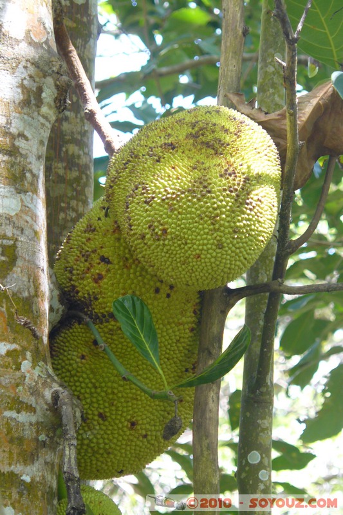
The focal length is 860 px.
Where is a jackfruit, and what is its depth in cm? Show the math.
Location: (92, 371)
Endpoints: (102, 199), (133, 472)
Apparent span = sqrt((133 - 102)**2 + (472 - 199)**2) = 275 px
True span ~ 43.1 cm
Distance = focal length * true span / apparent span = 860 * 43.1 / 275 = 134.8 cm
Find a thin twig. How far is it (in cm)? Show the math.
Location: (318, 210)
Endpoints: (289, 253), (336, 158)
Apparent span = sqrt((336 - 289)**2 + (253 - 158)**2) = 106 px
True span ~ 16.5 cm
Distance = focal length * true span / apparent span = 860 * 16.5 / 106 = 133.9 cm
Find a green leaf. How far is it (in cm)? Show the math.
Location: (221, 361)
Endpoints: (172, 389), (250, 337)
Apparent span = sqrt((250 - 172)**2 + (389 - 337)**2) = 94 px
True span ~ 13.1 cm
Distance = focal length * true span / apparent span = 860 * 13.1 / 94 = 119.9 cm
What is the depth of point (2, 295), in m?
1.115
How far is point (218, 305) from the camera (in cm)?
130.7
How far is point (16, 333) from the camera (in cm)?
111.1
